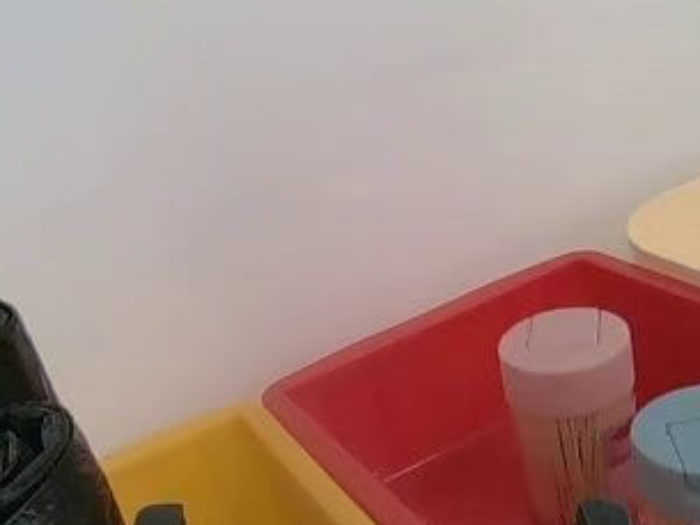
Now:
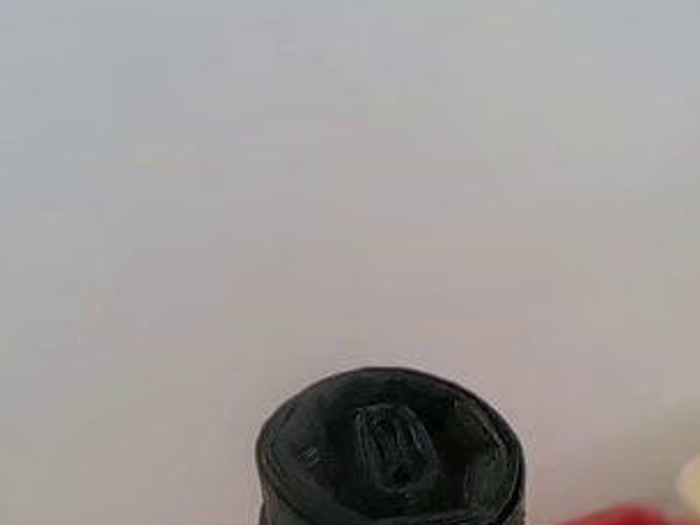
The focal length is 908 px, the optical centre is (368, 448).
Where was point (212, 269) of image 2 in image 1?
[23, 142]
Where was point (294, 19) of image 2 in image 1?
out of view
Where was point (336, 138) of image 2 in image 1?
out of view
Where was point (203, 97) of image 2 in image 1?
out of view
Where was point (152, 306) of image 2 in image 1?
out of view
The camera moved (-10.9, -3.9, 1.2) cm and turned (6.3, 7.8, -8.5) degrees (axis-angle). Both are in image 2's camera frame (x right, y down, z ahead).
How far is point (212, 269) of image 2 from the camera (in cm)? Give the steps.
Same point in image 1: (23, 142)
Lens distortion: small
Corrected for the turn = (23, 142) rotated by (-6.3, -7.8, 8.5) degrees = (-67, 177)
Parallax in x = -67 − 212 = -279 px
Pixels from centre = -67 − 368 = -435 px
Depth = (focal length × move right − pixels from centre × move ahead) / parallax = (908 × (-10.9) − (-435) × 1.2) / (-279) = (-9897.2 − (-522)) / (-279) = -9375.2 / (-279) = 33.6 cm
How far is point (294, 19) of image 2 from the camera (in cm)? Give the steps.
Same point in image 1: out of view, so can't triangulate
Depth by eye ≈ 32.1 cm
